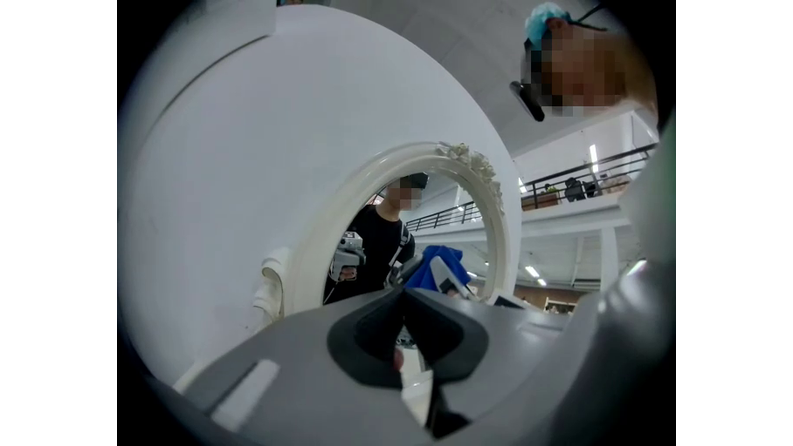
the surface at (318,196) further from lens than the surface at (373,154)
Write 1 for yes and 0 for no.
0
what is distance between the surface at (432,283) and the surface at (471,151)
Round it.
Around 34 cm
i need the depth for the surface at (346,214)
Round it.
Around 18 cm
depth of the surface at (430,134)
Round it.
Around 27 cm
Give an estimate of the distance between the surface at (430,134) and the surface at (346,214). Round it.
Around 27 cm
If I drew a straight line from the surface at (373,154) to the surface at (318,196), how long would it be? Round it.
Around 11 cm
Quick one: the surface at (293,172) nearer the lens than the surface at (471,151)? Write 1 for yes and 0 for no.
1
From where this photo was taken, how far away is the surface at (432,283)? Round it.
Around 21 cm
